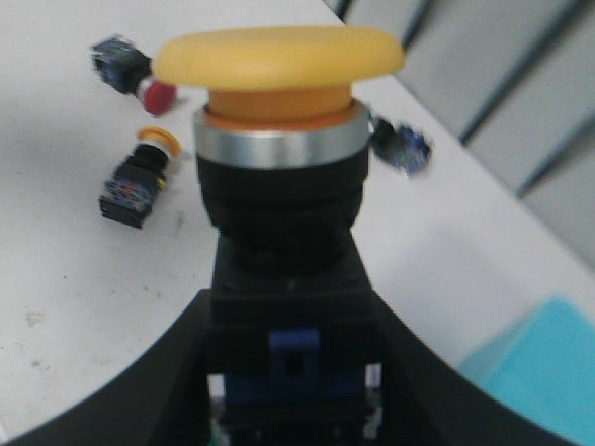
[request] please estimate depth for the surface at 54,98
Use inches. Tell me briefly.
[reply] The surface at 54,98 sits 16.9 inches from the camera.
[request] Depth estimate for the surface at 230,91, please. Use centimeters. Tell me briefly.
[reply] The camera sees the surface at 230,91 at a depth of 7.3 centimeters.
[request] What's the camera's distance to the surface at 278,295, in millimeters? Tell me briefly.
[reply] The camera is separated from the surface at 278,295 by 81 millimeters.
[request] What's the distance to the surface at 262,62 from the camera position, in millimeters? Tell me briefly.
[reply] The estimated depth of the surface at 262,62 from the camera is 68 millimeters.
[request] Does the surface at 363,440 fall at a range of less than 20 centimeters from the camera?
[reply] Yes
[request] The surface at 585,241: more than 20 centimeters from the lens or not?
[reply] Yes
